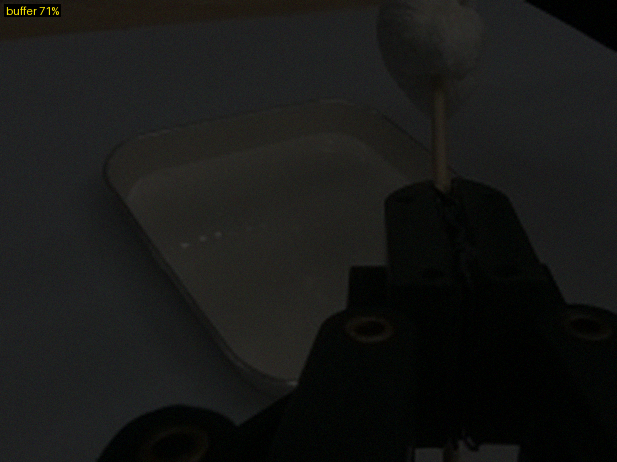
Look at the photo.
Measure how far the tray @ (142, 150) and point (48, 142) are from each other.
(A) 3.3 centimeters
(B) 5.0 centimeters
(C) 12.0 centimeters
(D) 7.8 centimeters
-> (B)
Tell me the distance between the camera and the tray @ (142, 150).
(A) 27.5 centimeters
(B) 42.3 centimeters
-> (A)
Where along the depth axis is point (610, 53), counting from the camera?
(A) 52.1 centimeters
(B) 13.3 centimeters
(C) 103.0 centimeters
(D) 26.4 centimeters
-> (A)
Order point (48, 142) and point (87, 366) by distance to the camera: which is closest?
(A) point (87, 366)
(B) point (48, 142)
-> (A)
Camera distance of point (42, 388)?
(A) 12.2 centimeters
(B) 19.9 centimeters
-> (B)
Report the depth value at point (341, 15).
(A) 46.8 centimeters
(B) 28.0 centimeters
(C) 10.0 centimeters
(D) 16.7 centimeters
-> (A)
